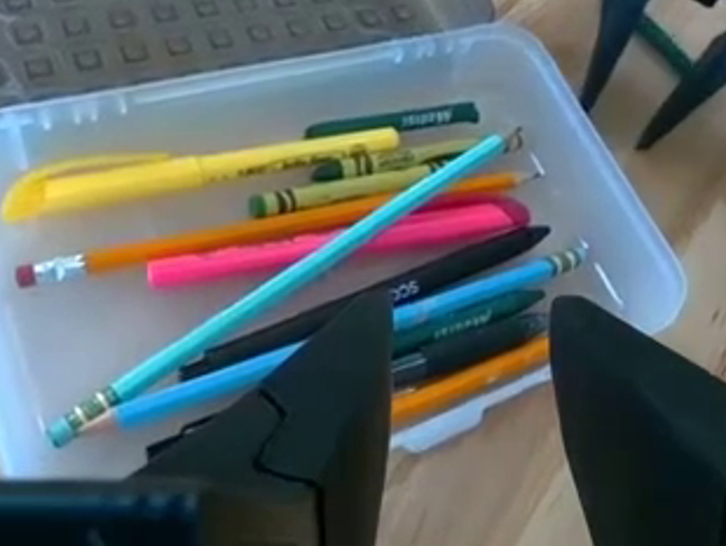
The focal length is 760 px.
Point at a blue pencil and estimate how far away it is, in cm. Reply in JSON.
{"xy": [312, 265], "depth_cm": 25.7}
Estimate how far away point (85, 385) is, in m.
0.230
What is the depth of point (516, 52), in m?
0.315
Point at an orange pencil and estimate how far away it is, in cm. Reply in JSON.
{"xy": [427, 399], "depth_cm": 25.4}
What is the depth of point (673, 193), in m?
0.346
